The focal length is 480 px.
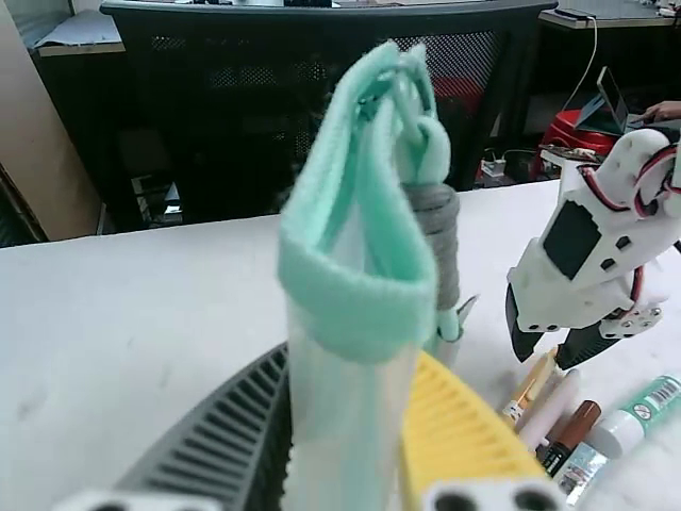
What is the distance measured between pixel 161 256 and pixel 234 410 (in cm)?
39.3

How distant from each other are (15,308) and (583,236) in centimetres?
43.1

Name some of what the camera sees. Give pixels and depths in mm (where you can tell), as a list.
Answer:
- pouch (358,266)
- pens (549,357): 326 mm

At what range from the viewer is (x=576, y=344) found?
0.29 m

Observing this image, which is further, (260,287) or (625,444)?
(260,287)

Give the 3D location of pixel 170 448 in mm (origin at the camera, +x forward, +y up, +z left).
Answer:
(88, -34, 32)

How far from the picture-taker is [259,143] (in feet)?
2.09

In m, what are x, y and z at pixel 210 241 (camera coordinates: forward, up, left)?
(0.479, 0.021, 0.133)

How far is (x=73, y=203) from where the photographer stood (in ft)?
4.10

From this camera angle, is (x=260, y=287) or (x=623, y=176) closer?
(x=623, y=176)

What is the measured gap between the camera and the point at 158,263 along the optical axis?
450mm

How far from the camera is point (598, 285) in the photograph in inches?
9.35

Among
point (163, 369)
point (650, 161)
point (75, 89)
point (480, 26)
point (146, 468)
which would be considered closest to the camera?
point (146, 468)

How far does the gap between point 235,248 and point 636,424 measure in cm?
34.8

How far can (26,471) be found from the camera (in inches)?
11.04

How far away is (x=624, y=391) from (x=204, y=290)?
0.33 meters

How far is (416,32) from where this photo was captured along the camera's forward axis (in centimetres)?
54.5

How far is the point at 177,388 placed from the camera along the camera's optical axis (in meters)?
0.33
